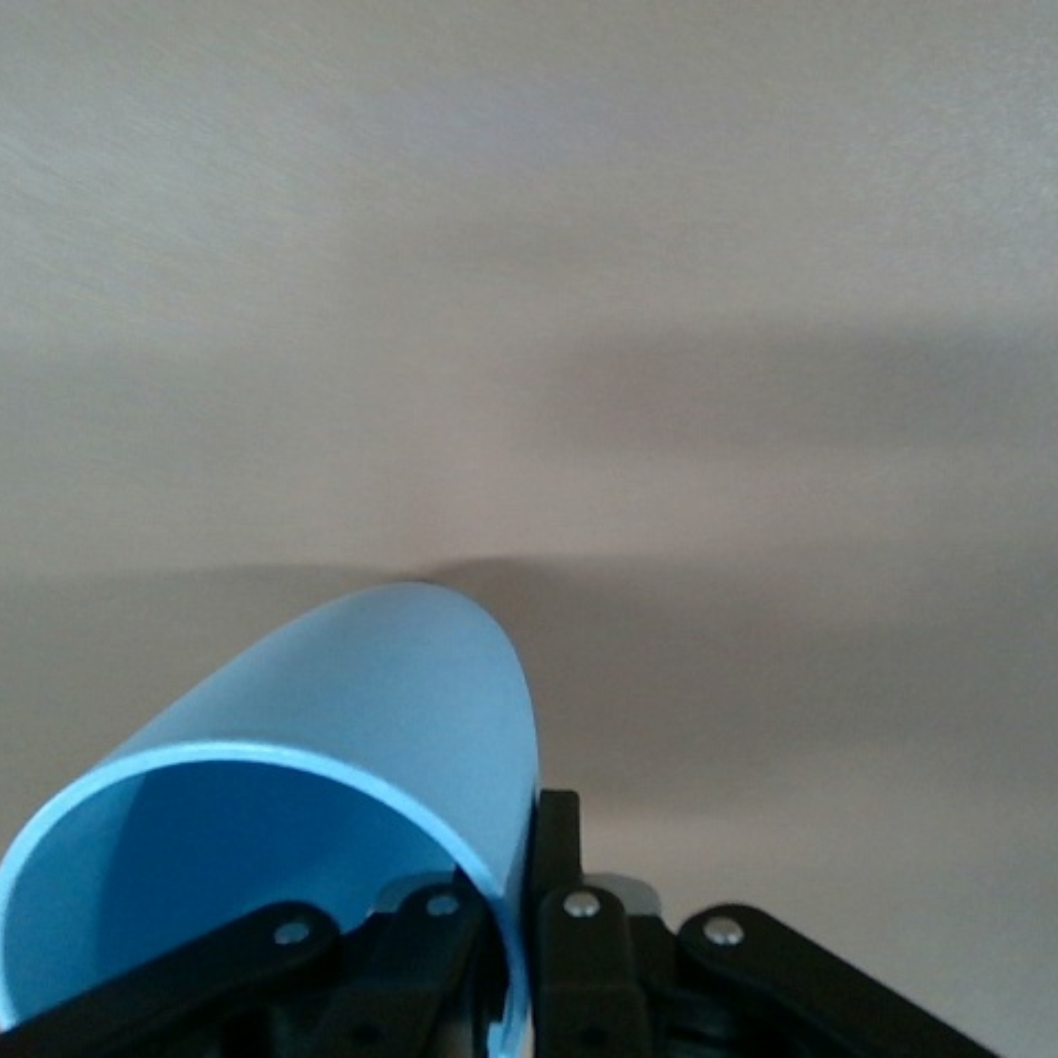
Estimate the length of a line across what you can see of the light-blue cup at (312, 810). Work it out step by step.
True size ~ 6.8 cm
Endpoints: (57, 797), (528, 822)
Apparent size = sqrt((528 - 57)**2 + (822 - 797)**2) = 472 px
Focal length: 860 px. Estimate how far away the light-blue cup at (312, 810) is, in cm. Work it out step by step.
Depth = focal length * true size / apparent size = 860 * 6.8 / 472 = 12.4 cm
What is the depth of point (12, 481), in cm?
21.7
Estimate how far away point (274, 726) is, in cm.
12.0
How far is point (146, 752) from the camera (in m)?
0.12
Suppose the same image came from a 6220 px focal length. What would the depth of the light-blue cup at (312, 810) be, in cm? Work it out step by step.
Depth = focal length * true size / apparent size = 6220 * 6.8 / 472 = 89.6 cm
